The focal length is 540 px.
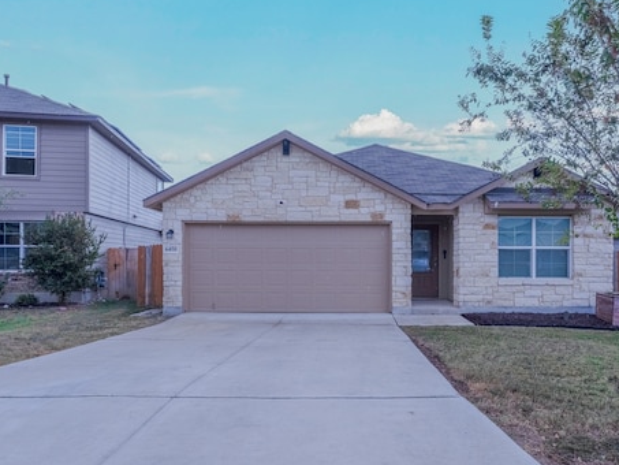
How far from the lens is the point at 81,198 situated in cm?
1681

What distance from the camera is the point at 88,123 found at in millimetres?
16816

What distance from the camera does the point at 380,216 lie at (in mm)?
13343

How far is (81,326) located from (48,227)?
15.4ft

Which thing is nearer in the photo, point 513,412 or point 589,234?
point 513,412

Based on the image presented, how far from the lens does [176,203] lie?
13668 mm

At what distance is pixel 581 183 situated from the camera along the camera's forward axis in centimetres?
640

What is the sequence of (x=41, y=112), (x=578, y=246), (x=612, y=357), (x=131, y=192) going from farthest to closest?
1. (x=131, y=192)
2. (x=41, y=112)
3. (x=578, y=246)
4. (x=612, y=357)

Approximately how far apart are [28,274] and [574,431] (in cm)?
1557

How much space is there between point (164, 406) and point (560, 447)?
3.67 m

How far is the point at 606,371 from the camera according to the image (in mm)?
6879

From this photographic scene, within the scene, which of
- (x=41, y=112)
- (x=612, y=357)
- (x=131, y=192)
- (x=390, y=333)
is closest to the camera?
(x=612, y=357)

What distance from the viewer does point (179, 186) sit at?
1344 cm

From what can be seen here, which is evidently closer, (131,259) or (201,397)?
(201,397)

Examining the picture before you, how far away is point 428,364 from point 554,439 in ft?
9.76

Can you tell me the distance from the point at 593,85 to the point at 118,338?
28.0 ft

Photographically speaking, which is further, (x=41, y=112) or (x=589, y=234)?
(x=41, y=112)

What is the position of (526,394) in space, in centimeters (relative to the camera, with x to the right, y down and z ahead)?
(241, 179, 574)

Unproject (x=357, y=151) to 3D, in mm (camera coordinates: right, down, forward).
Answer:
(1712, -2866, 19028)

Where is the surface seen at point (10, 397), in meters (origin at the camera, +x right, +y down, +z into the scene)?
(-3.16, 1.75, 5.78)

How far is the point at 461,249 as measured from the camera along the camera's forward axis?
13.3 meters

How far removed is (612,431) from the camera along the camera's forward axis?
4.54 m

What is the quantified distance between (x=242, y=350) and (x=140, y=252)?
9193 mm
